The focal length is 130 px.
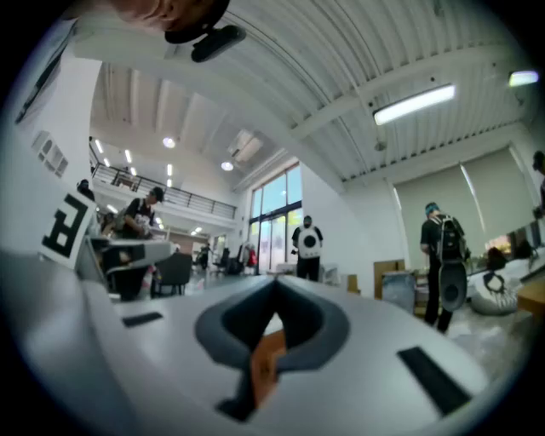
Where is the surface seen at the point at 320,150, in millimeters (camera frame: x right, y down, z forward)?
(783, -1087, 2020)

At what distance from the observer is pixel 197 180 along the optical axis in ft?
20.184

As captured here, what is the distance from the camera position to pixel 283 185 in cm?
534.0

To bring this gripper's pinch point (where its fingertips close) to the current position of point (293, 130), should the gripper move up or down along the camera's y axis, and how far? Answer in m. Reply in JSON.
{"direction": "up", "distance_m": 1.242}

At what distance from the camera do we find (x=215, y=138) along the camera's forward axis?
5423 mm

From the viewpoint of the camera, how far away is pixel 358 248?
234.9cm

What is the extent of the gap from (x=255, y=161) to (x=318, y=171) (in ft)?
15.881

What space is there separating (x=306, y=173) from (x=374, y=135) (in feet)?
8.336

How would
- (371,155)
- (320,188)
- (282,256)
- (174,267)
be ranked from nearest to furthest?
1. (174,267)
2. (371,155)
3. (320,188)
4. (282,256)

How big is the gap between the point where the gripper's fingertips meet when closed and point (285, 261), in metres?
4.483

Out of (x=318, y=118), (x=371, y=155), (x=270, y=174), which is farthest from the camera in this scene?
(x=270, y=174)

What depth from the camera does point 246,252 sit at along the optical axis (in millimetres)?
5174

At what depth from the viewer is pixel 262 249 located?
5.334m

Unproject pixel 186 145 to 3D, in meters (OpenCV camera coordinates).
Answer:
(-4.853, -3.711, 5.691)

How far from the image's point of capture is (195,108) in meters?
3.938

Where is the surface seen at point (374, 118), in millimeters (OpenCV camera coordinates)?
(1126, -1074, 1035)

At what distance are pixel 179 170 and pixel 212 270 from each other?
538.7 cm

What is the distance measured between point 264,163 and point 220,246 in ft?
18.560

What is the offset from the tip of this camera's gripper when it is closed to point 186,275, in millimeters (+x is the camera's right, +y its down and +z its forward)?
(-1093, 727, 1200)

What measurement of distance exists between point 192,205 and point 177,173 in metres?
1.971

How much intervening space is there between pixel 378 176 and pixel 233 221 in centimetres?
697.2

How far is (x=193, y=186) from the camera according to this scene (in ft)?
19.684

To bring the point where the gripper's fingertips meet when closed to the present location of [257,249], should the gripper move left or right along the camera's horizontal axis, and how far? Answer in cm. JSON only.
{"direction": "left", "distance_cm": 78.8}

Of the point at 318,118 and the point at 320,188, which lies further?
the point at 320,188

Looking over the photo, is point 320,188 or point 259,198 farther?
point 259,198

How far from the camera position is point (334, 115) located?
49.32 inches

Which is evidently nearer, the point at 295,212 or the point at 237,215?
the point at 295,212
